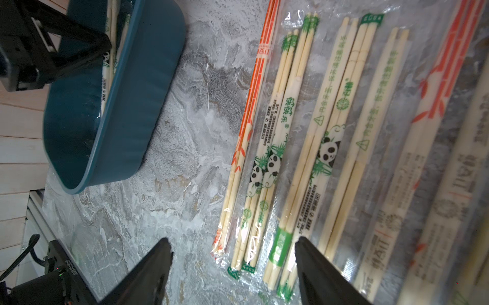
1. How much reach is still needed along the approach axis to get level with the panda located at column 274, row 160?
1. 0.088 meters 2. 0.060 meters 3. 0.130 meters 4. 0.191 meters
2. 0.060 meters
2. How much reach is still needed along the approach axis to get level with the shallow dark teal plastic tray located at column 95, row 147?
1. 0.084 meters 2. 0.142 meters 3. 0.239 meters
1. 0.084 meters
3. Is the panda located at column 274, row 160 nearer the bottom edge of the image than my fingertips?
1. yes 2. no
2. no
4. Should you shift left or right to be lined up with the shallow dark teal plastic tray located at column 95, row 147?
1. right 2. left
2. left
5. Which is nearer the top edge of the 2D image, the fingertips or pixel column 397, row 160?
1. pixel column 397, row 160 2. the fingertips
1. pixel column 397, row 160
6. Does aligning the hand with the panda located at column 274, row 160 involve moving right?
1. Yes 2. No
1. Yes
